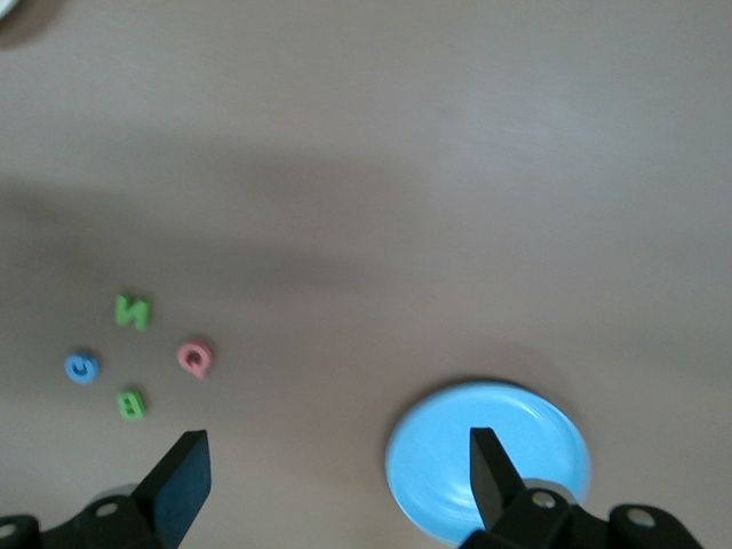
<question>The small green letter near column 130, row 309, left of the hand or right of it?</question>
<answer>left</answer>
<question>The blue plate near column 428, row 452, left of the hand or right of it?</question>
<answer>right</answer>
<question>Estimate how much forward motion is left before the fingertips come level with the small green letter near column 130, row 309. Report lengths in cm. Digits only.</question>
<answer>28.1</answer>
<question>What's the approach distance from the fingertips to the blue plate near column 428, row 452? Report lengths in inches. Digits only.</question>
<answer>11.1</answer>
